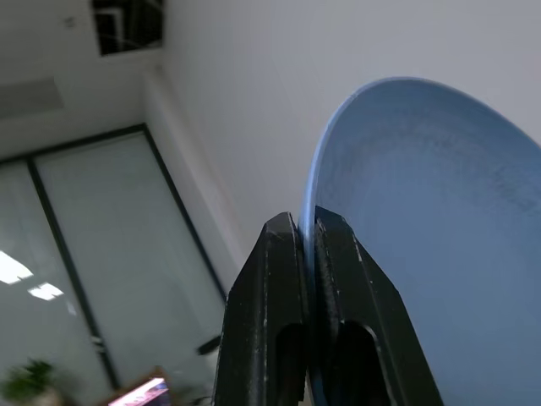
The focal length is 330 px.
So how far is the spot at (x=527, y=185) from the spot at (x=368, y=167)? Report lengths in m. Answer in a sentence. Measured in 3D, the distance from the spot at (x=527, y=185) to the spot at (x=368, y=167) is 0.104 meters.
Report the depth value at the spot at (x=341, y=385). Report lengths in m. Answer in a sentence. Seen from the camera, the spot at (x=341, y=385) lies at a depth of 0.063 meters.
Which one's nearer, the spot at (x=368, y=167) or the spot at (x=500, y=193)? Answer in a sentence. Of the spot at (x=368, y=167) and the spot at (x=500, y=193), nearest the camera position is the spot at (x=368, y=167).
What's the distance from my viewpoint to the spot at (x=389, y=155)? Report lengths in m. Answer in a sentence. The spot at (x=389, y=155) has a depth from the camera of 0.146 meters.
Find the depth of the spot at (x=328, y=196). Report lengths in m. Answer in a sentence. The spot at (x=328, y=196) lies at roughly 0.116 meters from the camera.
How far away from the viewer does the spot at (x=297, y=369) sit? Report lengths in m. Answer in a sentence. The spot at (x=297, y=369) lies at roughly 0.063 meters from the camera.
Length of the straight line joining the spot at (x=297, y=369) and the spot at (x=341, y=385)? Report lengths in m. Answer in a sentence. The distance of the spot at (x=297, y=369) from the spot at (x=341, y=385) is about 0.009 meters.
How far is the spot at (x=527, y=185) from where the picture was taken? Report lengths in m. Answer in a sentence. The spot at (x=527, y=185) appears at a camera distance of 0.174 meters.
